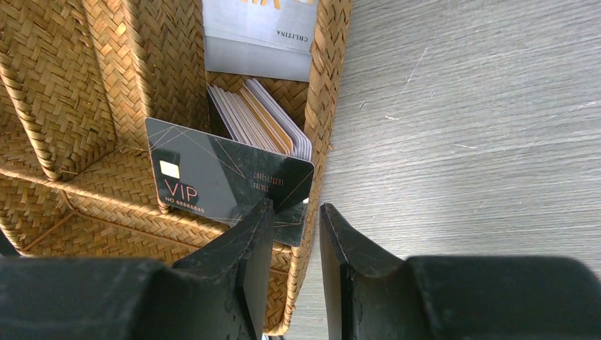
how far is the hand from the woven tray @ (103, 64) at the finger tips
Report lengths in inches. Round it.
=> 7 inches
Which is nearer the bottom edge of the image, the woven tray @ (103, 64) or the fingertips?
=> The fingertips
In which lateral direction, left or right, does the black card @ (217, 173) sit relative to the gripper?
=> Left
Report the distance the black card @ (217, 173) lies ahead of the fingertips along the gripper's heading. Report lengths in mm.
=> 13 millimetres
